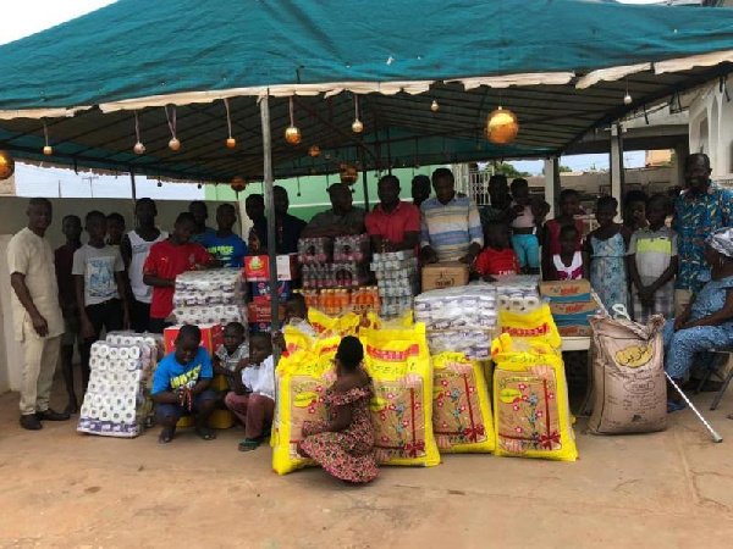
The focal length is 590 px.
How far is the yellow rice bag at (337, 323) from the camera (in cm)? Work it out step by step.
Edges: (307, 317), (360, 323)
Real size ~ 38.6 cm
Size in the image = sqrt((360 - 307)**2 + (323 - 317)**2) = 53 px
Depth = focal length * real size / size in the image = 590 * 38.6 / 53 = 429.7 cm
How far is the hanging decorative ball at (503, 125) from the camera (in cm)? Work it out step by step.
Edges: (501, 107), (501, 144)
Real size ~ 24.4 cm
Size in the image = 144 - 107 = 37 px
Depth = focal length * real size / size in the image = 590 * 24.4 / 37 = 389.1 cm
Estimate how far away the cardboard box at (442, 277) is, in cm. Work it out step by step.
Edges: (421, 279), (468, 271)
Real size ~ 38.0 cm
Size in the image = sqrt((468 - 421)**2 + (279 - 271)**2) = 48 px
Depth = focal length * real size / size in the image = 590 * 38.0 / 48 = 467.1 cm
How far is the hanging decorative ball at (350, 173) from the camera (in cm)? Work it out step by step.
Edges: (348, 163), (348, 186)
Real size ~ 29.2 cm
Size in the image = 186 - 163 = 23 px
Depth = focal length * real size / size in the image = 590 * 29.2 / 23 = 749.0 cm
